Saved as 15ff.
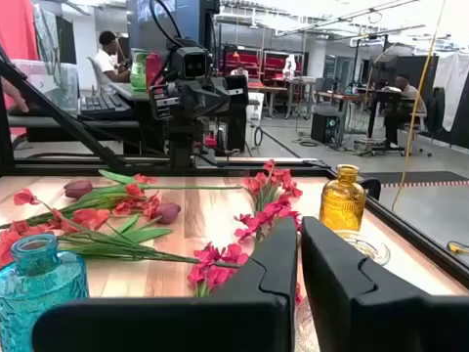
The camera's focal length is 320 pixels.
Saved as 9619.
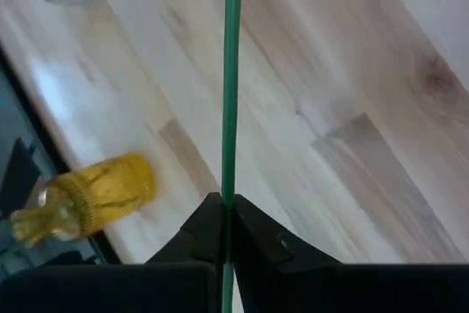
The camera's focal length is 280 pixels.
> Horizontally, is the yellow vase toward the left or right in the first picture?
right
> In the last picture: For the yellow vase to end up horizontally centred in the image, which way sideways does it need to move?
right
